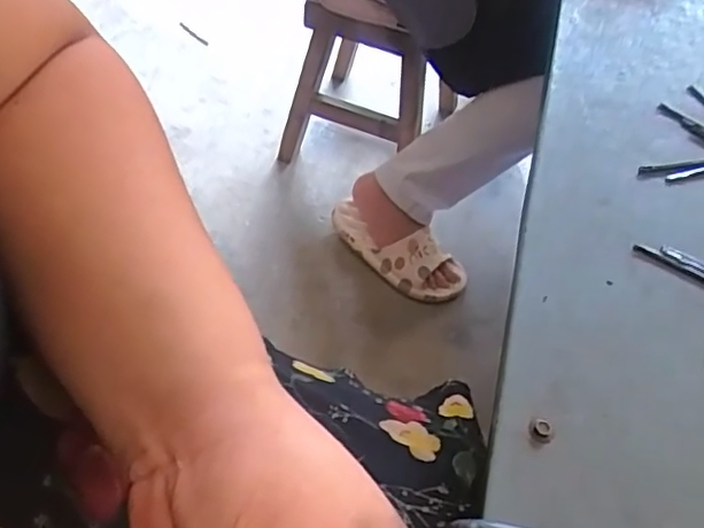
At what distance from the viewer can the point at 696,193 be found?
47.2 cm

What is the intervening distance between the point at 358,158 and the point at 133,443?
3.287 feet

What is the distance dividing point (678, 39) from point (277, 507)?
1.936 ft

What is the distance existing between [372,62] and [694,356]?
961 mm

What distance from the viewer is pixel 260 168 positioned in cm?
125.1

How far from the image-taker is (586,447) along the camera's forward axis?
0.348m

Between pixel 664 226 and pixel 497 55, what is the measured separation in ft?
2.500

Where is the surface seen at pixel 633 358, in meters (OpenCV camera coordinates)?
(0.166, 0.056, 0.382)

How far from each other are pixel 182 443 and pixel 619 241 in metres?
0.335

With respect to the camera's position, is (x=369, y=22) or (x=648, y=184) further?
(x=369, y=22)

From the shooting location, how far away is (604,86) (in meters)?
0.538

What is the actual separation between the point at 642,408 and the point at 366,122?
770mm

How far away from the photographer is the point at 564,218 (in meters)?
0.447

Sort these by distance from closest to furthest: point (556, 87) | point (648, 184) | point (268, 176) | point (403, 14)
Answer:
point (648, 184)
point (556, 87)
point (403, 14)
point (268, 176)

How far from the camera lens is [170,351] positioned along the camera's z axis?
8.68 inches

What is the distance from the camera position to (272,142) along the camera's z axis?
48.51 inches

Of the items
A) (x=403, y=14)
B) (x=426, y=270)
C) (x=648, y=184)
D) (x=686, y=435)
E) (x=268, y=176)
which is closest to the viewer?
(x=686, y=435)

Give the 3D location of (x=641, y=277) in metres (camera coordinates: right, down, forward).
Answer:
(0.188, 0.009, 0.420)

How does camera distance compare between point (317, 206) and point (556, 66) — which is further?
point (317, 206)

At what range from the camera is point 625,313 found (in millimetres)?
401

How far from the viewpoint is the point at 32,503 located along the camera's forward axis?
24.1 cm

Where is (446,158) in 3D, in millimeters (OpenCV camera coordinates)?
(137, -153, 945)

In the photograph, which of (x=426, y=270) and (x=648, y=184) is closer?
(x=648, y=184)
